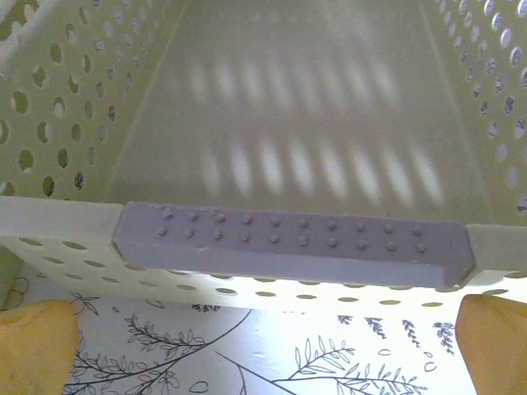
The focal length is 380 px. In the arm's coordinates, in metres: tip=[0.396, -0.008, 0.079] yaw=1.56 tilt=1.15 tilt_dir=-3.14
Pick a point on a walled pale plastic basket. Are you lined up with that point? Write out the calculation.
Walled pale plastic basket: at (277, 88)
Going straight down, the gripper lands at: (271, 378)
Error right in the image: about 0.008 m
Error up in the image: about 0.160 m
Image right, in the arm's axes = (cos(yaw), sin(yaw)) = (cos(1.56), sin(1.56)) = (0.011, 1.000)
Image up, in the arm's axes = (-sin(yaw), cos(yaw)) = (-1.000, 0.011)
Move = error right * image right + error up * image up = 0.008 * (0.011, 1.000) + 0.160 * (-1.000, 0.011) = (-0.160, 0.010) m
Goal = tip + move = (0.396, -0.008) + (-0.160, 0.010) = (0.236, 0.002) m
Distance to move = sqrt((-0.160)^2 + 0.010^2) = 0.160 m
Lined up (within 0.02 m)? 0.160 >= 0.02, so no
